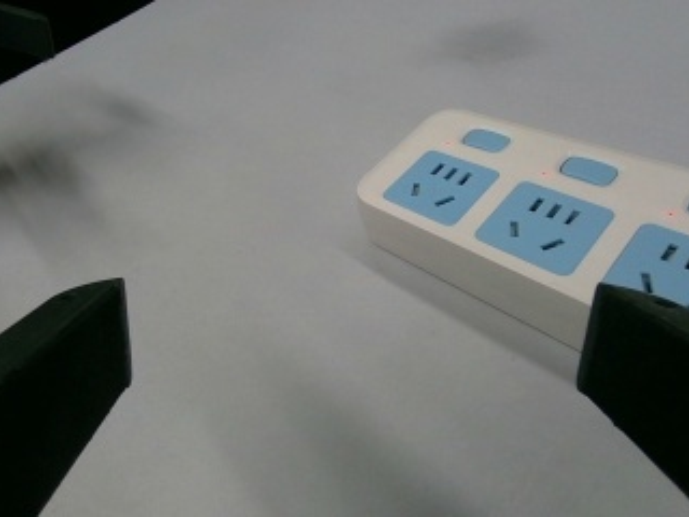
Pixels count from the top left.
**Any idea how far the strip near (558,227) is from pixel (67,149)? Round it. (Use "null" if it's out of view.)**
14 inches

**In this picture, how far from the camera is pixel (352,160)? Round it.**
10 inches

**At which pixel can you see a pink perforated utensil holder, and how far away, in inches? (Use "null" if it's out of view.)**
null

